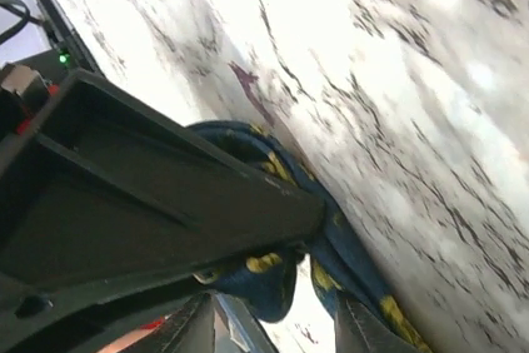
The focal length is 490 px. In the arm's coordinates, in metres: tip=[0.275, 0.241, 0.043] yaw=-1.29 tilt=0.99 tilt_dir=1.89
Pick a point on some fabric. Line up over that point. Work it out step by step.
Fabric: pixel (342, 264)
Where the gripper would land: (351, 257)
Error right in the image ~ 0.004 m
Error up in the image ~ 0.006 m
Image right, in the arm's axes = (cos(yaw), sin(yaw)) = (cos(-1.29), sin(-1.29)) = (0.277, -0.961)
Image up, in the arm's axes = (-sin(yaw), cos(yaw)) = (0.961, 0.277)
Move = error right * image right + error up * image up = 0.004 * (0.277, -0.961) + 0.006 * (0.961, 0.277) = (0.007, -0.002) m
Goal = tip + move = (0.275, 0.241) + (0.007, -0.002) = (0.282, 0.239) m
Length of the move = sqrt(0.007**2 + (-0.002)**2) = 0.007 m
Lined up to begin with (within 0.02 m)? 0.007 < 0.02, so yes
